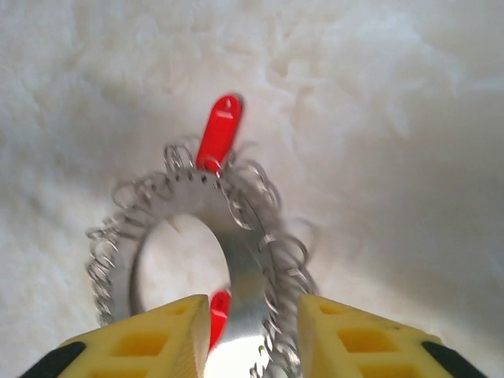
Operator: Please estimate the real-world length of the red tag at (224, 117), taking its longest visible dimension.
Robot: around 45 mm
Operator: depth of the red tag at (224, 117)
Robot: around 177 mm
